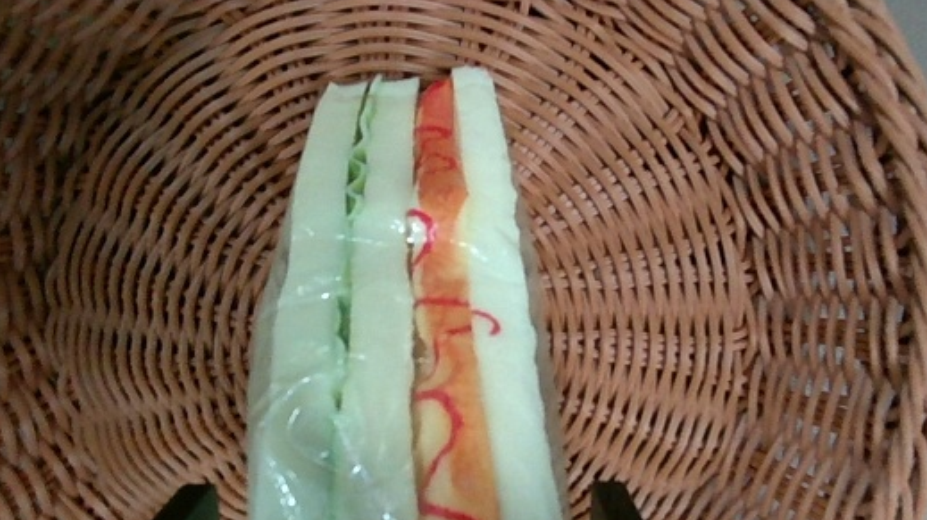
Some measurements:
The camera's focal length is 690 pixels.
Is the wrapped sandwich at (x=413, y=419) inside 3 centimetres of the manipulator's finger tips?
No
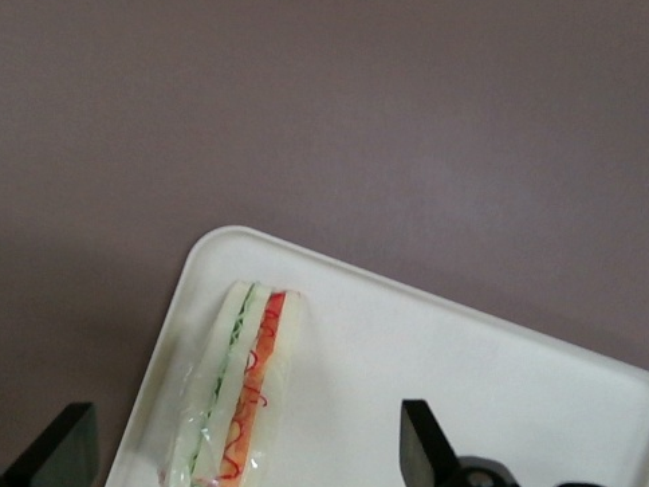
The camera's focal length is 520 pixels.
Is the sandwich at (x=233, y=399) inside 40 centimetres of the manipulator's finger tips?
Yes
